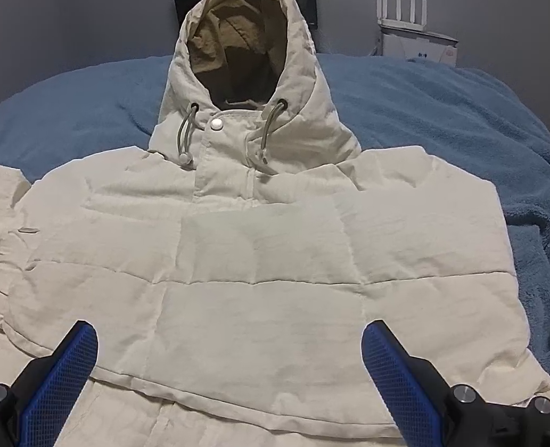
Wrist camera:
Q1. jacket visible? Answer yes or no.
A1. Yes

